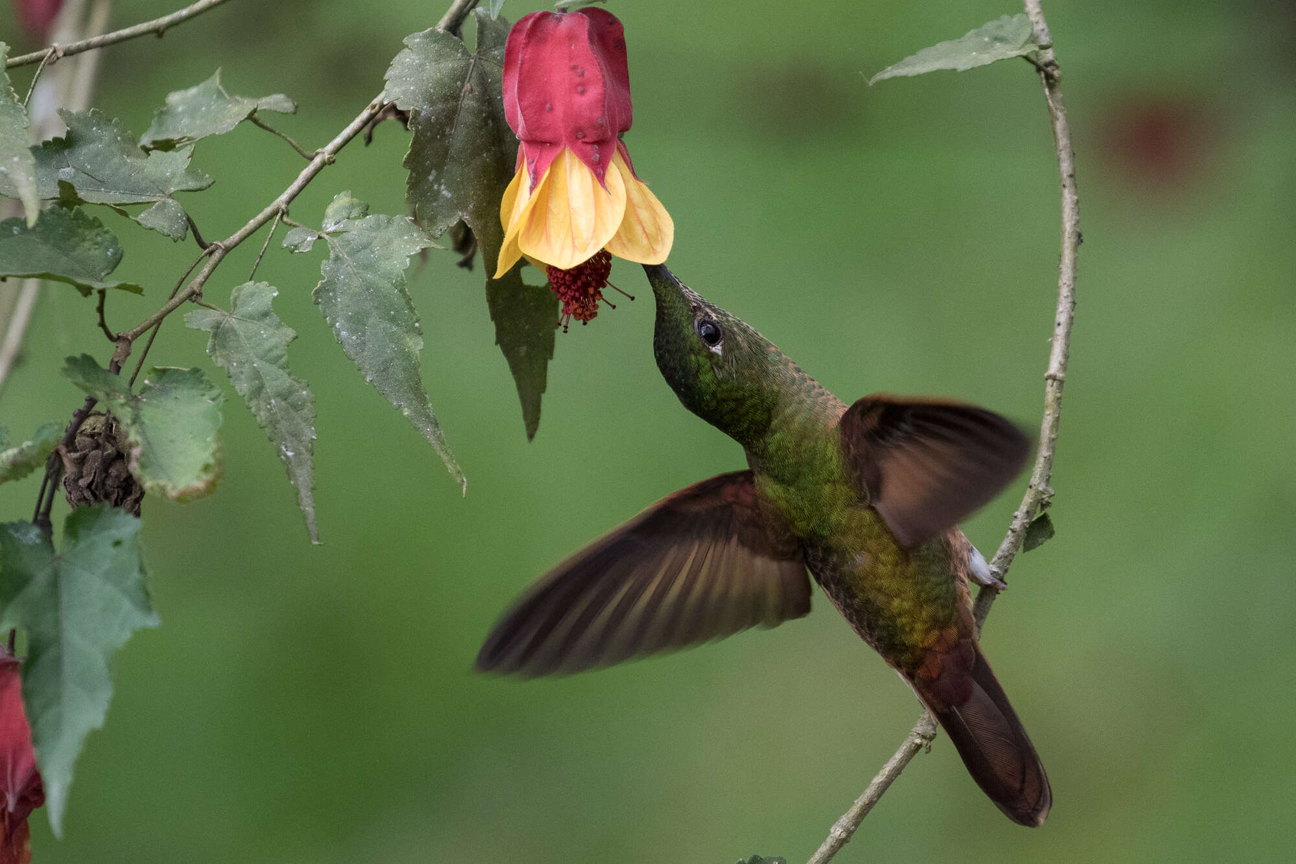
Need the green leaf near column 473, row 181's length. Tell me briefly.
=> close to 3.0 inches
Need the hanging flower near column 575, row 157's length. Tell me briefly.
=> close to 2.2 inches
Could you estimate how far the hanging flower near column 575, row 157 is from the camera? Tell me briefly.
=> Maybe 12.4 inches.
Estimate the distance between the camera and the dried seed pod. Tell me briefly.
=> Maybe 11.4 inches.
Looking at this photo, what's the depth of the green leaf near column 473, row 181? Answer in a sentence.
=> The green leaf near column 473, row 181 sits about 12.8 inches away.
